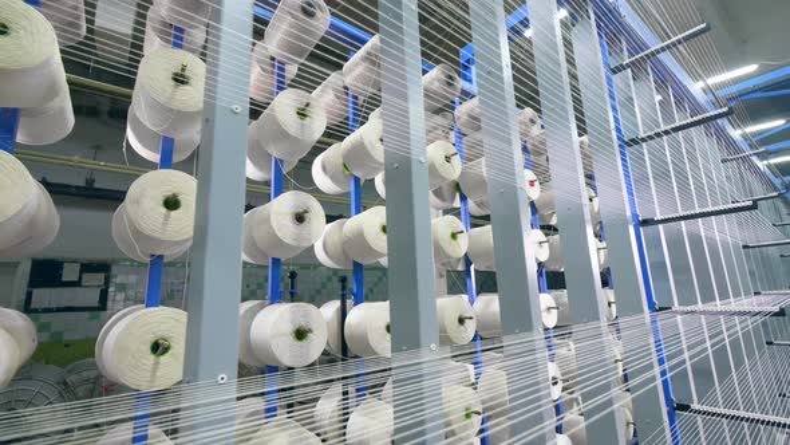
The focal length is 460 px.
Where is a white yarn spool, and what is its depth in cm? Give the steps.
Position in the image: (170, 91)
Edges: (168, 48), (173, 137)
Apparent size = √((173 - 168)² + (137 - 48)²) = 89 px
True size ≈ 24.4 cm
Distance from the camera = focal length · true size / apparent size = 460 · 24.4 / 89 = 126.1 cm
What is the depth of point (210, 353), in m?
0.654
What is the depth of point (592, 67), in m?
1.675
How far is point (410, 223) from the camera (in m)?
0.912
